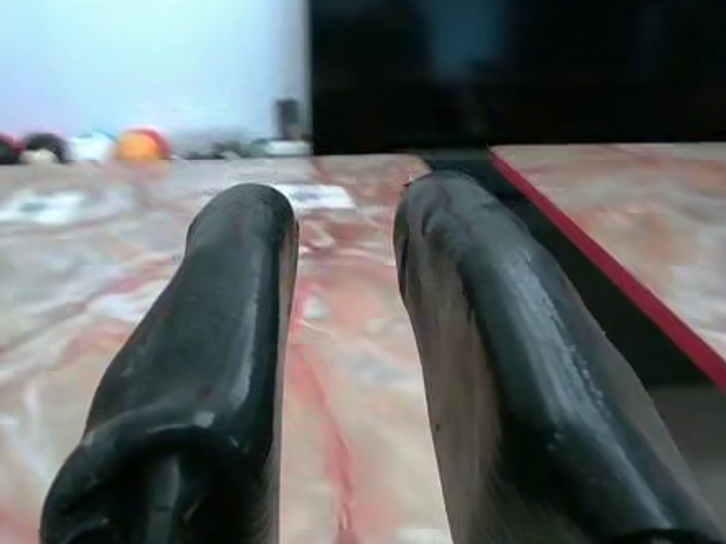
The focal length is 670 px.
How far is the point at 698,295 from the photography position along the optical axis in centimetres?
49.6

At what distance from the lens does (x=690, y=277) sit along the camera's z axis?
0.530 meters

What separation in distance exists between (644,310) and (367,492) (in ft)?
0.967

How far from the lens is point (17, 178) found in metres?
0.903

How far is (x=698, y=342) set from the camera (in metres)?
0.437

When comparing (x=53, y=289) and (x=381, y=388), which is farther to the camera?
(x=53, y=289)

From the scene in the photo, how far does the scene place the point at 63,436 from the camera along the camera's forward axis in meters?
0.341

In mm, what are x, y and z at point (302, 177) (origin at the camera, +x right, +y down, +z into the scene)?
(-82, -128, 903)

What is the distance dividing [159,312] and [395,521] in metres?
0.240

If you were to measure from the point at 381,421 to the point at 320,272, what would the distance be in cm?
22.1

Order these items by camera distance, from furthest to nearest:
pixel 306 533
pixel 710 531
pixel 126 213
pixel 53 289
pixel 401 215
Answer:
pixel 126 213 → pixel 53 289 → pixel 306 533 → pixel 401 215 → pixel 710 531

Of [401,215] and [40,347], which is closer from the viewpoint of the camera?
[401,215]

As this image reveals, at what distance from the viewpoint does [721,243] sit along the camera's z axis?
0.608 meters

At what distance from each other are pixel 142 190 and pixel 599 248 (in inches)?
21.56

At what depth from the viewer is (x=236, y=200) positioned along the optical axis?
0.305 feet

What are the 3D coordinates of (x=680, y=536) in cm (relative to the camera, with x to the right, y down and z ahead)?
(3.2, 2.7, 6.9)

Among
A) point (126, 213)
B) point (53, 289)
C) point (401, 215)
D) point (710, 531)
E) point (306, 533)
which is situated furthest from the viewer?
point (126, 213)

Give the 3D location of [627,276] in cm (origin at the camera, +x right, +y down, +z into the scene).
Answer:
(20.8, 0.3, 53.9)

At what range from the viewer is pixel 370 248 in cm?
62.0

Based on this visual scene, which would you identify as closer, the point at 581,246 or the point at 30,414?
the point at 30,414

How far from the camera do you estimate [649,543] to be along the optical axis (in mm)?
69

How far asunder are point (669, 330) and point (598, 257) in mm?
136

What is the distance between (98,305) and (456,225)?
46.0 cm
